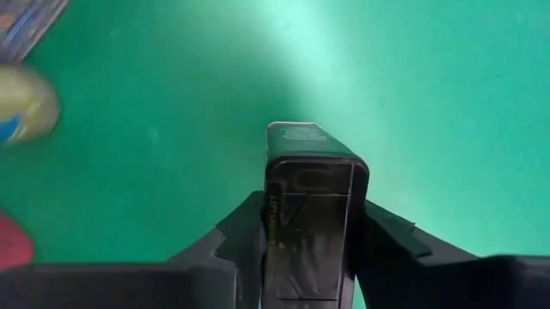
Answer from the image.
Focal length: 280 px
(1) what depth is the dark grey square box located at column 311, row 227 at
[a] 2.0 centimeters
[b] 8.3 centimeters
[c] 16.9 centimeters
[d] 4.1 centimeters
Solution: [b] 8.3 centimeters
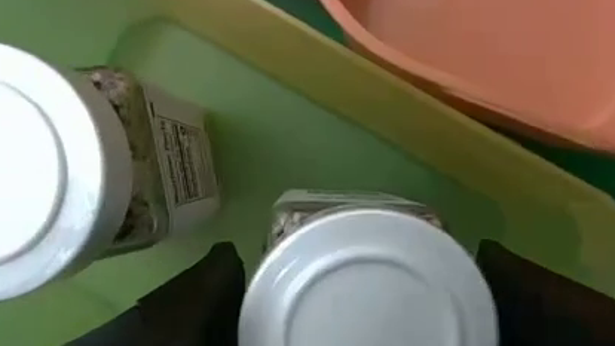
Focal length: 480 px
(2) what depth is the white-lidded jar located at column 367, row 333 at
[a] 7.7 centimeters
[b] 5.5 centimeters
Solution: [a] 7.7 centimeters
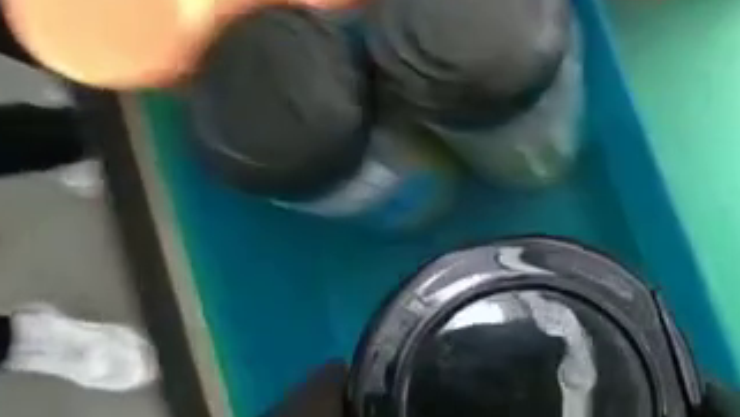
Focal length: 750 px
(3) what depth is the dark round jar located at column 524, row 415 at
[a] 4.2 centimeters
[b] 1.0 centimeters
[c] 8.4 centimeters
[d] 2.1 centimeters
Solution: [c] 8.4 centimeters
